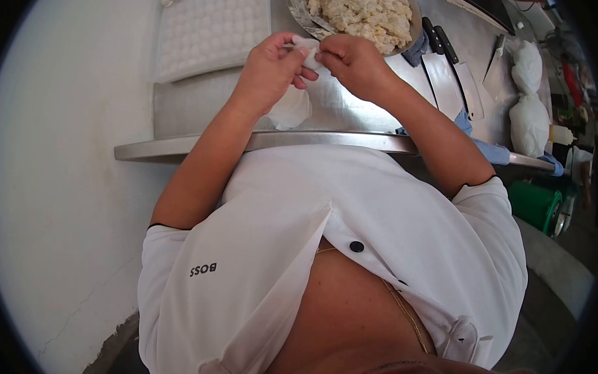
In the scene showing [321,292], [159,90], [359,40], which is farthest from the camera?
[159,90]

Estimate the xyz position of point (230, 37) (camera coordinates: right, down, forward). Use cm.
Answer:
(-15.1, -33.0, 34.6)

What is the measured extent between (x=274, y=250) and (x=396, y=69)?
47.5cm

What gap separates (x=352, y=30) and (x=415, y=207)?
0.340m

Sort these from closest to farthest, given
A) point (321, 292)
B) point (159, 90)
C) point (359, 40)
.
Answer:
point (321, 292) → point (359, 40) → point (159, 90)

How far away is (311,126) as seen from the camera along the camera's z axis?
0.433m

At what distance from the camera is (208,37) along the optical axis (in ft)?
1.120

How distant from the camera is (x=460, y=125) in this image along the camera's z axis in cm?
41.8

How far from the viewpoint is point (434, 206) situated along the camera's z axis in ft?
0.588

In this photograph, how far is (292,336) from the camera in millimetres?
114

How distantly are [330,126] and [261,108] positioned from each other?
232 millimetres

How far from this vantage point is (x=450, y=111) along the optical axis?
41.2cm

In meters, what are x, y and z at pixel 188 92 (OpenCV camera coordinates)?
(-0.271, -0.231, 0.410)

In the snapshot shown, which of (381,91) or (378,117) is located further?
(378,117)

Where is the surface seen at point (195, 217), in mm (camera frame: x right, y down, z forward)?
(-136, 41, 244)

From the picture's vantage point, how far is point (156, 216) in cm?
25.0

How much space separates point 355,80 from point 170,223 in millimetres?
308

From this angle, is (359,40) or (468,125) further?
(468,125)

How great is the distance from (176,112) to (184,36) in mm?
200

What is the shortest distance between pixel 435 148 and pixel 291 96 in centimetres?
30.7

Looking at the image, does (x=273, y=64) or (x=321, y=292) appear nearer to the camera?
(x=321, y=292)

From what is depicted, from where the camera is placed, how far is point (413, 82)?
1.305 feet

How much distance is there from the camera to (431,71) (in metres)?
0.380
